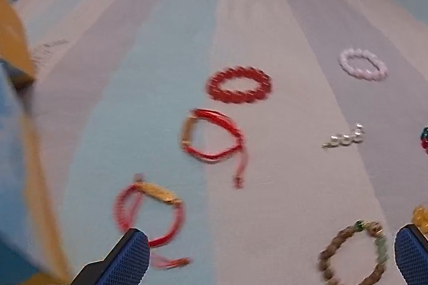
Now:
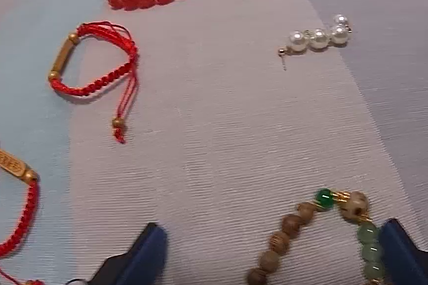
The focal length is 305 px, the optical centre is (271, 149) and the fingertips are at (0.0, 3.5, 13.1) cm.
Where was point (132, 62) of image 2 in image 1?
[240, 142]
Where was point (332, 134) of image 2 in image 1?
[353, 191]
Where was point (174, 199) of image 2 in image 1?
[276, 218]
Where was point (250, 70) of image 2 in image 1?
[308, 155]
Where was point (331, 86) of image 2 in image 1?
[351, 166]
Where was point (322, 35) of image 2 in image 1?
[347, 136]
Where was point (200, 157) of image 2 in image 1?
[286, 199]
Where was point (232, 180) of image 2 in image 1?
[306, 211]
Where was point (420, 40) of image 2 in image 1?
[407, 136]
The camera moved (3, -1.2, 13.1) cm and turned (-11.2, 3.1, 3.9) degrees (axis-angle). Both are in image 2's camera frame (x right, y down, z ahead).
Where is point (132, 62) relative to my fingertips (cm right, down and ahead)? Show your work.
Same point in image 1: (240, 142)
Lens distortion: too large to triangulate
Depth: about 14.6 cm
Right of the camera: about -7.5 cm
Down from the camera: about -4.7 cm
From the fingertips = (right, down, depth) - fingertips = (-7.5, -4.7, 14.6) - (0.0, 3.5, 13.1) = (-7.5, -8.2, 1.5) cm
Between the fingers? no
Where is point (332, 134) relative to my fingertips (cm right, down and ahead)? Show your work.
Same point in image 1: (353, 191)
Lens distortion: small
Corrected for the turn = (353, 191) rotated by (11.2, -3.1, -3.9) degrees = (336, 126)
Shift in y = 126 - 134 = -8 px, too small to triangulate
Depth: about 13.4 cm
Right of the camera = (x - centre x) * depth / focal length = (332 - 271) * 13.4 / 305 = 2.7 cm
Down from the camera = (y - centre y) * depth / focal length = (134 - 149) * 13.4 / 305 = -0.7 cm
From the fingertips = (right, down, depth) - fingertips = (2.7, -0.7, 13.4) - (0.0, 3.5, 13.1) = (2.7, -4.2, 0.3) cm
Between the fingers? no
